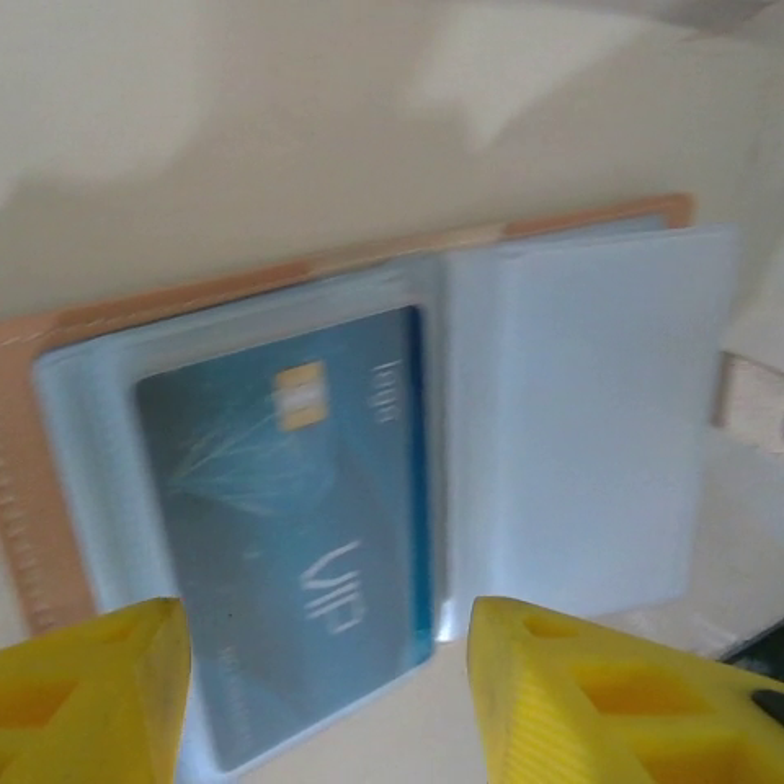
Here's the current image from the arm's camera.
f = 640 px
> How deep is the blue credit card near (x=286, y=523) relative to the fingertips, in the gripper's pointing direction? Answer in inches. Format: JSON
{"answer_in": 1.0}
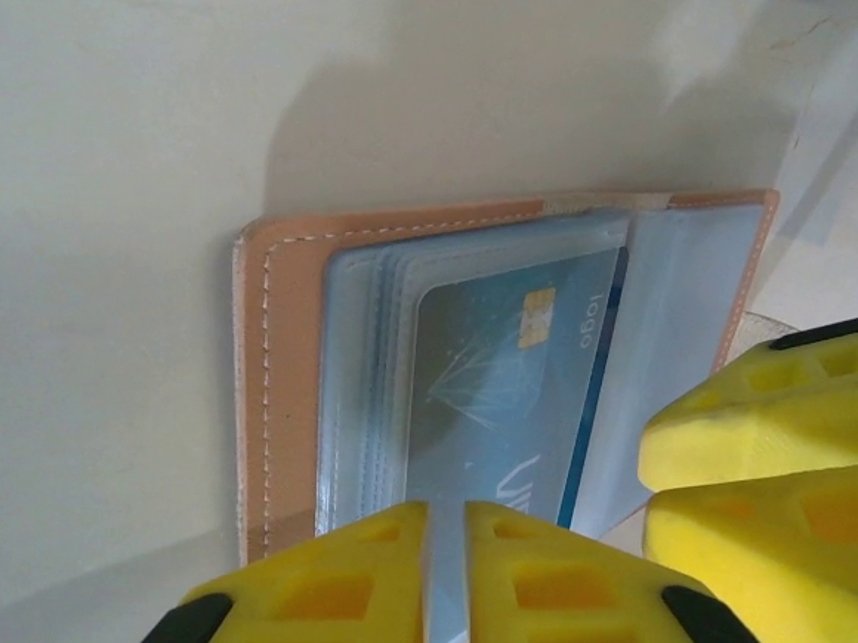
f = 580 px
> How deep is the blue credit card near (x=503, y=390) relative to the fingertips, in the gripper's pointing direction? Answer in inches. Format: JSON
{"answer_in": 0.8}
